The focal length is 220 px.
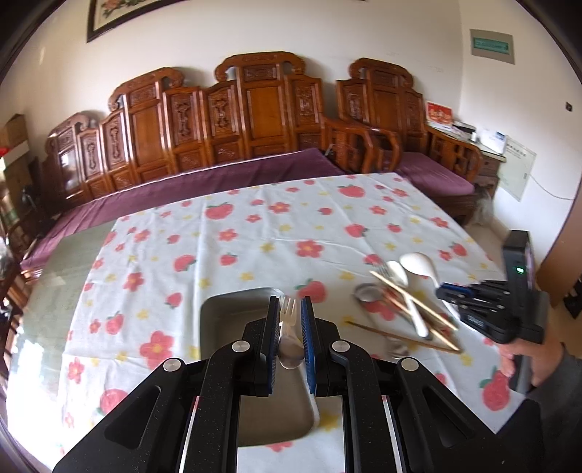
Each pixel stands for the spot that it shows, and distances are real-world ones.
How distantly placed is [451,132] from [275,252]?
174.1 cm

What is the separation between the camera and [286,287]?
15.09 inches

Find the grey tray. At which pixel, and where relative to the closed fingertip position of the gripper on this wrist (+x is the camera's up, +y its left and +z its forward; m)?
(232, 309), offset (-0.061, 0.089, 0.199)

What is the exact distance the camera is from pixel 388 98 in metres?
1.150

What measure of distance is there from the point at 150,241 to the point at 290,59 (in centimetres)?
121.1

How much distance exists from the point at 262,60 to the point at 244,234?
111.4 cm

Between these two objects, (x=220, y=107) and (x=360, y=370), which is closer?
(x=360, y=370)

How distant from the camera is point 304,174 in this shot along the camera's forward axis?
98.3 centimetres

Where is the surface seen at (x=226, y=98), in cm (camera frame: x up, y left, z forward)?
(83.7, 36.1, 102.0)

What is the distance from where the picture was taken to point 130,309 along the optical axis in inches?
13.44

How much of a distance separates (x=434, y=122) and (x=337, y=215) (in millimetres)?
1506

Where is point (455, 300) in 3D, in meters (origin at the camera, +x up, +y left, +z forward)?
(-0.071, -0.220, 0.233)

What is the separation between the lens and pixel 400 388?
0.184ft

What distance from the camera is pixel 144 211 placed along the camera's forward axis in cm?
60.9

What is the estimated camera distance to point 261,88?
1.026m

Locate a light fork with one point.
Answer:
[288, 309]

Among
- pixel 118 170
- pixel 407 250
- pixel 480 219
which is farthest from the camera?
pixel 480 219

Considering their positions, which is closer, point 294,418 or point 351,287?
point 294,418

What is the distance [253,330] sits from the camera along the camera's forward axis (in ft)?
0.298
